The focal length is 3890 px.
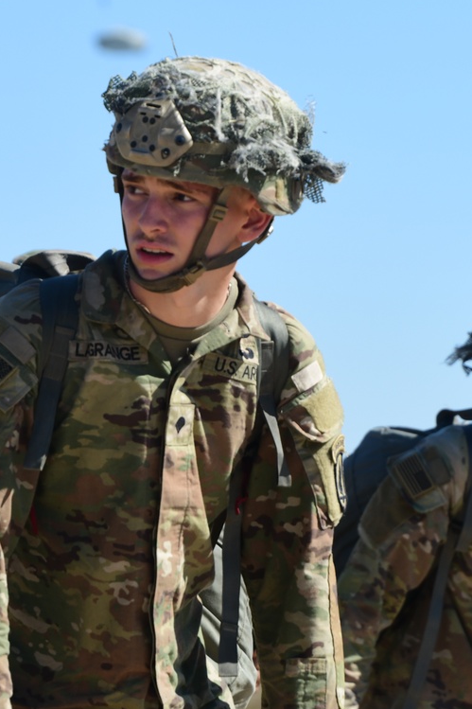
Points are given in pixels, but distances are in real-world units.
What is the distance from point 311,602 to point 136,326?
40.1 inches

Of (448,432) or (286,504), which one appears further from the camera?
(448,432)

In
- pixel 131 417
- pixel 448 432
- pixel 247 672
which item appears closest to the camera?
pixel 131 417

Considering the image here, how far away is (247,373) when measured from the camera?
10.2m

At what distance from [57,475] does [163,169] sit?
83 cm

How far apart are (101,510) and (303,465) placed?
0.65 meters

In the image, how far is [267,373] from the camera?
10.3 metres

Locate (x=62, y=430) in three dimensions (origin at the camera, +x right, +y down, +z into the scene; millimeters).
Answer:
(-437, 191, 9832)

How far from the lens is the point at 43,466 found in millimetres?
9732

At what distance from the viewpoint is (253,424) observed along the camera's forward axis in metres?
10.3

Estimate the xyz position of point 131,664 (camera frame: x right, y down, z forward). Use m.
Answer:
(-0.27, 0.80, 10.07)

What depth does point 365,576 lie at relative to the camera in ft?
50.7

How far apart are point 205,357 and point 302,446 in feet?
1.38

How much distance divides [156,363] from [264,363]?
47cm

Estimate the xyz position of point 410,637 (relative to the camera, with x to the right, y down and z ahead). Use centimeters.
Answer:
(71, 115, 1592)

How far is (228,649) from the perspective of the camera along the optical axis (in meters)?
10.4

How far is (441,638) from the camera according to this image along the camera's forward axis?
15.8 metres

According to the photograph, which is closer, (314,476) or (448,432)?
(314,476)

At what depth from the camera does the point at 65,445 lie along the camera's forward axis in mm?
9849

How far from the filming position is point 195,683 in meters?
10.5

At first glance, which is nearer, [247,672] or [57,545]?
[57,545]

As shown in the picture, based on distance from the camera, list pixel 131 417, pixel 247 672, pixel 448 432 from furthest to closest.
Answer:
1. pixel 448 432
2. pixel 247 672
3. pixel 131 417

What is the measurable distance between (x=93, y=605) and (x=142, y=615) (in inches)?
5.1
